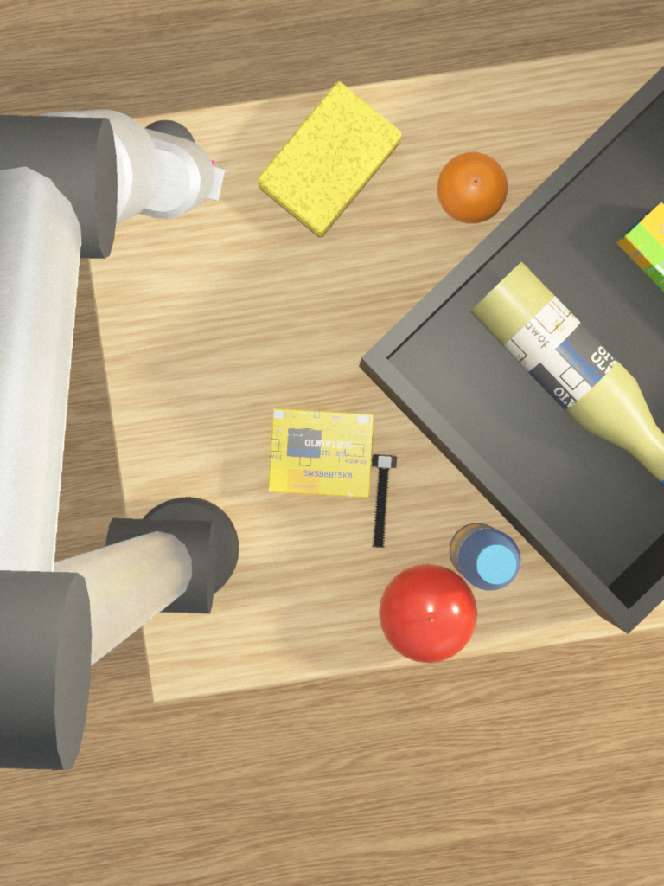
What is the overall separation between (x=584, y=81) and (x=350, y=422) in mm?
361

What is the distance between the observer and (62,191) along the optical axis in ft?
2.104

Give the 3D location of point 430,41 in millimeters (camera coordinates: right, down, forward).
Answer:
(135, -546, 1895)

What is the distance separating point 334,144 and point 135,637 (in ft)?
3.030

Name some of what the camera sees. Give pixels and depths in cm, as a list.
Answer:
- bottle (485, 556): 106.4 cm
- box (321, 452): 118.0 cm

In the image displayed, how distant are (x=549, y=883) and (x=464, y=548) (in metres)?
0.958

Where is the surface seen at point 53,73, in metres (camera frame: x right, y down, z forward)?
(-0.379, -0.502, 1.896)

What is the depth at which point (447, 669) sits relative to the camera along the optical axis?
6.205 feet

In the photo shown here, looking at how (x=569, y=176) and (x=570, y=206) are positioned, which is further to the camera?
(x=570, y=206)

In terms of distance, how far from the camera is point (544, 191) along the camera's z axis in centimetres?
108.9

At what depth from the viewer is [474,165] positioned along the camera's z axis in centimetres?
115.6

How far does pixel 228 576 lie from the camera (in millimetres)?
1176

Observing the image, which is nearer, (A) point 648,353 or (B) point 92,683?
(A) point 648,353

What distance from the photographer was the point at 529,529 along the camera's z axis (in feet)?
3.568

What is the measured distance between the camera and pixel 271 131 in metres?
1.209

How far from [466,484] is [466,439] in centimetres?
4.0

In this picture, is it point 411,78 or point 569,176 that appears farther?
point 411,78

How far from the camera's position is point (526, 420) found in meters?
1.205
